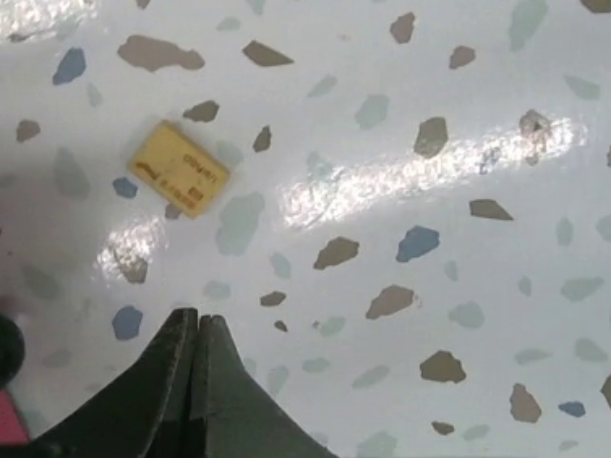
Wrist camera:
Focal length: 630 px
Would a 1 cm slot accommodate the block widthwise? Reply YES or NO.
NO.
How long is the block in reality? Report lengths in centimeters. Answer in a sentence.
The real-world length of the block comes to approximately 3.2 cm.
